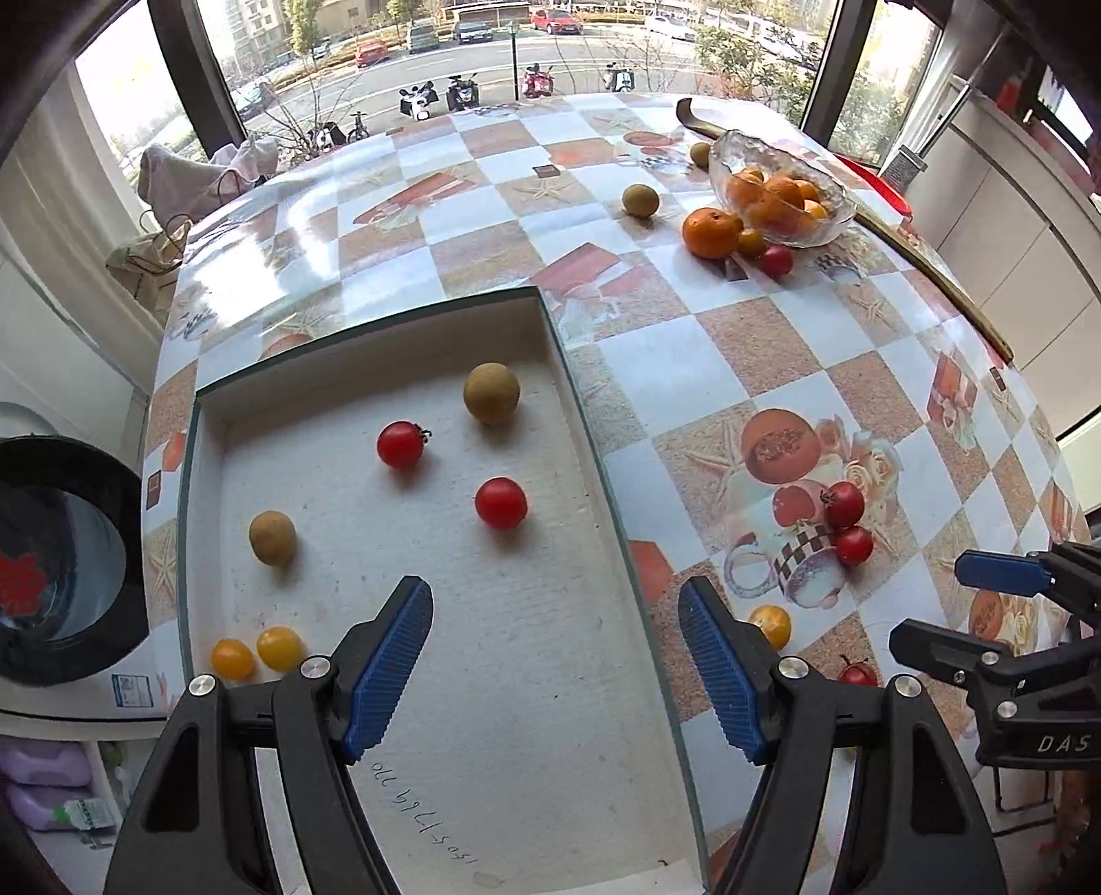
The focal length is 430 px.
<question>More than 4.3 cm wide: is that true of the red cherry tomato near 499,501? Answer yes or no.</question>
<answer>No.</answer>
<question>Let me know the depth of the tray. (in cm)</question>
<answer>Approximately 15.0 cm.</answer>
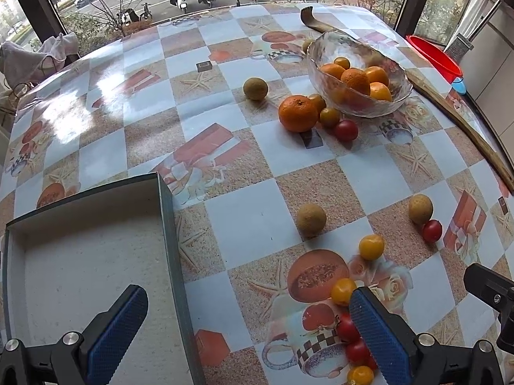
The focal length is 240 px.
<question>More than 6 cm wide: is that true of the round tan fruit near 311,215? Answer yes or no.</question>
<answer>No.</answer>
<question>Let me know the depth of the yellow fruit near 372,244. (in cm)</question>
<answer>Approximately 17.6 cm.</answer>
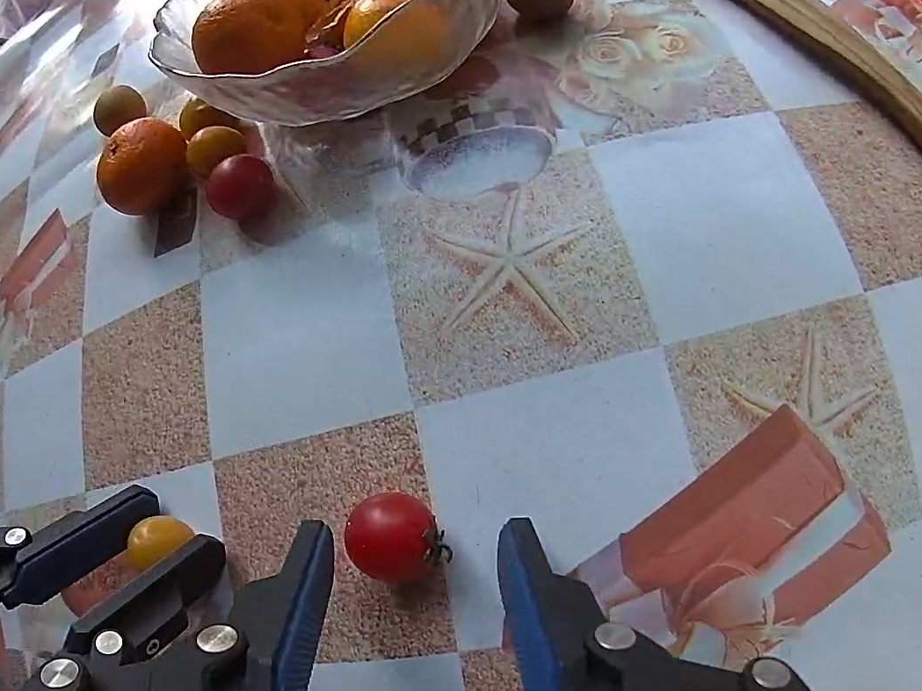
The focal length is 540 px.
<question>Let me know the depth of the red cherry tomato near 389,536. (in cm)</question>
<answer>Approximately 11.9 cm.</answer>
